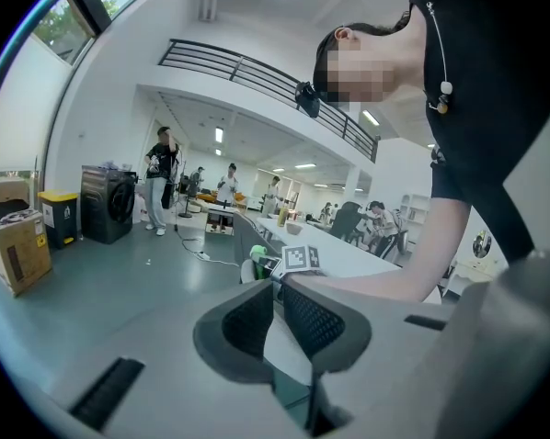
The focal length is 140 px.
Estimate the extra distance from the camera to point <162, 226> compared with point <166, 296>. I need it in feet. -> 2.8
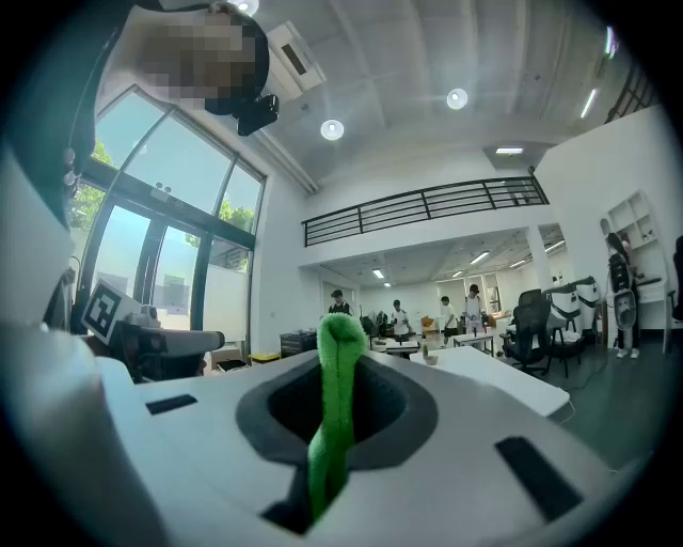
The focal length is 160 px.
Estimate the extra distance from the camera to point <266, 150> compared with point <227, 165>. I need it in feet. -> 1.8
